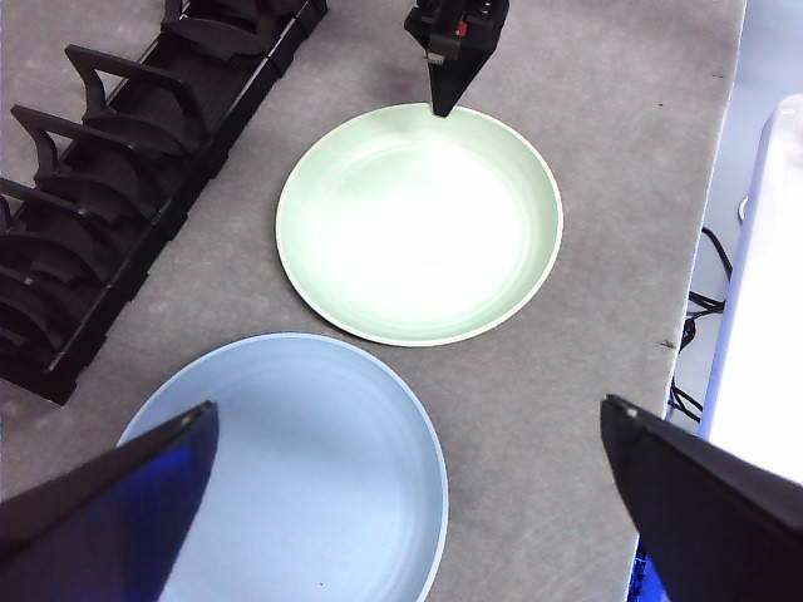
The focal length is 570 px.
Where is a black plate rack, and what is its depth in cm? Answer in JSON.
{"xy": [109, 200], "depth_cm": 41.7}
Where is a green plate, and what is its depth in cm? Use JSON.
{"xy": [419, 220], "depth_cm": 42.3}
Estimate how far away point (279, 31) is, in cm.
48.4
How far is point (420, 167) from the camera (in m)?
0.44
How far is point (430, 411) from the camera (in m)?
0.36
